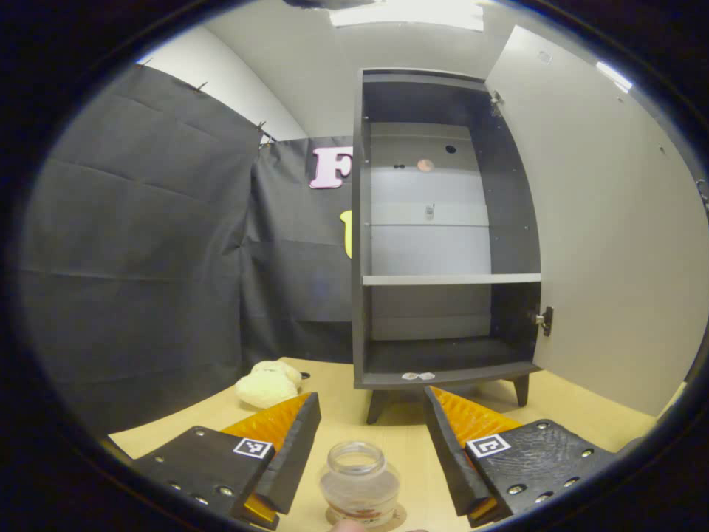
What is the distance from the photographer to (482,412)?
0.285 ft

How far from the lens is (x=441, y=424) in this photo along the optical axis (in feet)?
0.28

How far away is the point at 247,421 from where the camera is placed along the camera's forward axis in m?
0.09

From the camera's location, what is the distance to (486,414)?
0.275 ft

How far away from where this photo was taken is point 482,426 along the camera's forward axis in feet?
0.25

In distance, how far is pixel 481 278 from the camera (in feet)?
1.03

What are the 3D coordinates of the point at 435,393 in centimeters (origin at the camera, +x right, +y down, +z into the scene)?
(4.9, 8.9, 12.0)

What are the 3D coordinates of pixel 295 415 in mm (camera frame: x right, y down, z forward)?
(-33, 92, 102)

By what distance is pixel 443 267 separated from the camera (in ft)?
1.64

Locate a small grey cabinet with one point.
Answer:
(434, 244)

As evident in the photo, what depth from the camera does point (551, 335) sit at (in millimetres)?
246
